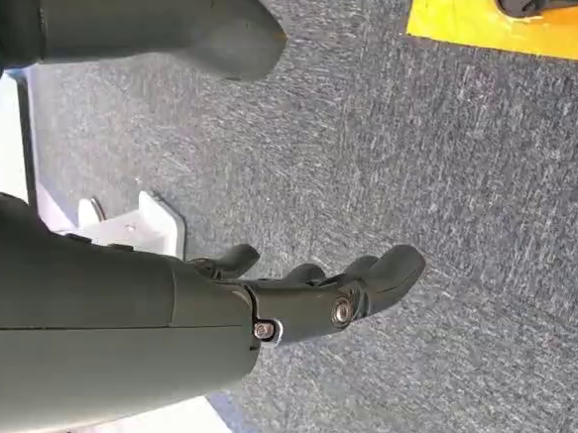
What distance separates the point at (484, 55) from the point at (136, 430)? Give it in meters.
2.095m.
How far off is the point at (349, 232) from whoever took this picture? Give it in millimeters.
826mm.
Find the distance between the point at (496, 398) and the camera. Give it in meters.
0.650m.
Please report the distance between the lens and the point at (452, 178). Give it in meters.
0.647m.
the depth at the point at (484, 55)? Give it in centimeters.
58.3cm.
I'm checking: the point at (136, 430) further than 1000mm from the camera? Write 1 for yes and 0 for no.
1
